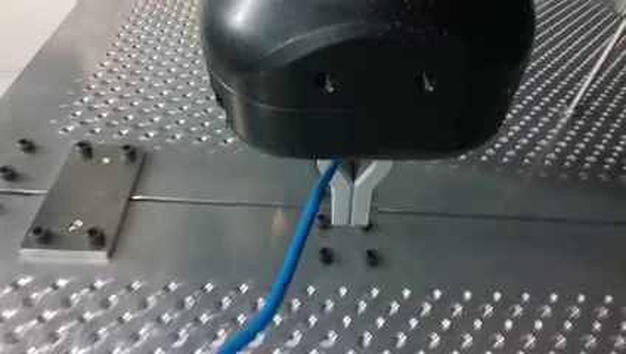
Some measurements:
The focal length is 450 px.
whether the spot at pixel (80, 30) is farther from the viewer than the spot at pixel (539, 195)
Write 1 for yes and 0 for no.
1
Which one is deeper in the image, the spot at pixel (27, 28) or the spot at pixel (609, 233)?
My answer is the spot at pixel (27, 28).
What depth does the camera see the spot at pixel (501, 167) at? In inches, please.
About 15.2 in.
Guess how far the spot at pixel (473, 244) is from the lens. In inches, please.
Maybe 12.5 in.
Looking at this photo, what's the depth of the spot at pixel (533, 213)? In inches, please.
About 13.8 in from the camera.
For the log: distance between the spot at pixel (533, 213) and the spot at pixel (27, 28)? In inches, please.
Around 19.8 in.
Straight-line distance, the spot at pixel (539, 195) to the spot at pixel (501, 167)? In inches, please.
I'd say 1.5 in.
